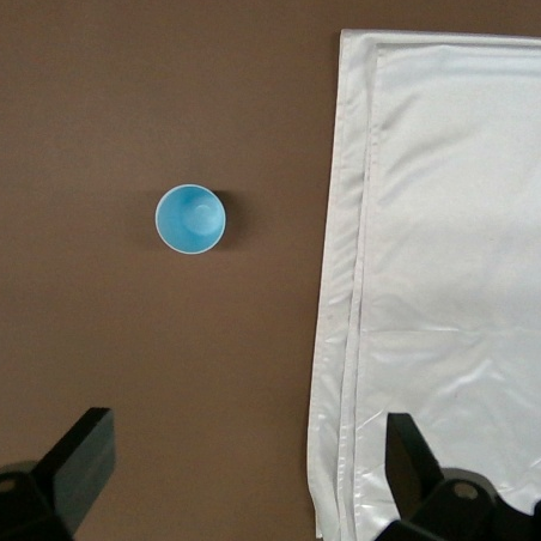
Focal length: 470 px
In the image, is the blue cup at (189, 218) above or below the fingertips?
above
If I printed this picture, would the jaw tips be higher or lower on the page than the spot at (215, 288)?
lower
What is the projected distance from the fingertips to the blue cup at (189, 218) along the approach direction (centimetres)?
42.8 centimetres
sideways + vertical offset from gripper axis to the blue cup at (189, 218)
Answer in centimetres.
10.4 centimetres left; 7.6 centimetres up
